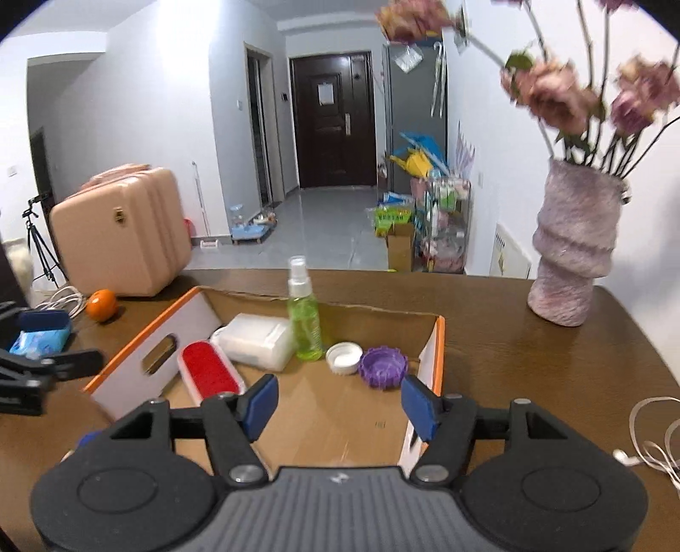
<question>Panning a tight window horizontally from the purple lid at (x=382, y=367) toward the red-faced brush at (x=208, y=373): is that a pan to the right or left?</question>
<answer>left</answer>
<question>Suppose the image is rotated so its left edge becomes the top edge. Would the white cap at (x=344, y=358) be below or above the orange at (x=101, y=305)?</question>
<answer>below</answer>
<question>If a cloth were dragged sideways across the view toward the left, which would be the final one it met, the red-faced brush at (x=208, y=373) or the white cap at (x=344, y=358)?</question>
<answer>the red-faced brush</answer>
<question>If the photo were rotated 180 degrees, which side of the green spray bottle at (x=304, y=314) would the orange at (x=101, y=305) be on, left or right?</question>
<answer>right</answer>
